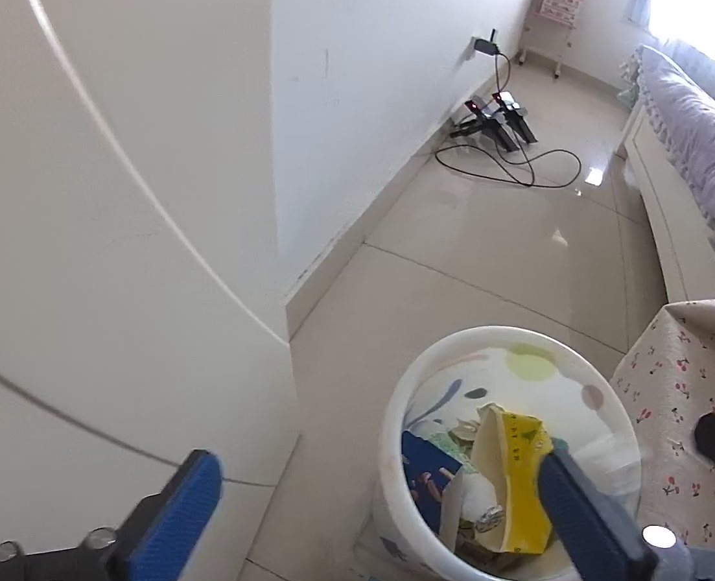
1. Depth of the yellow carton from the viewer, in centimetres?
roughly 26.7 cm
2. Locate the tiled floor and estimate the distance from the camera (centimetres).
(498, 268), 77.1 cm
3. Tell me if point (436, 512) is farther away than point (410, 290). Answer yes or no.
no
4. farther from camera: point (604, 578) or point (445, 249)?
point (445, 249)
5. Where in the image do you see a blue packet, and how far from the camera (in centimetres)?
(426, 469), 26.3 cm
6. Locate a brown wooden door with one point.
I can't answer that: there isn't a brown wooden door in the photo.
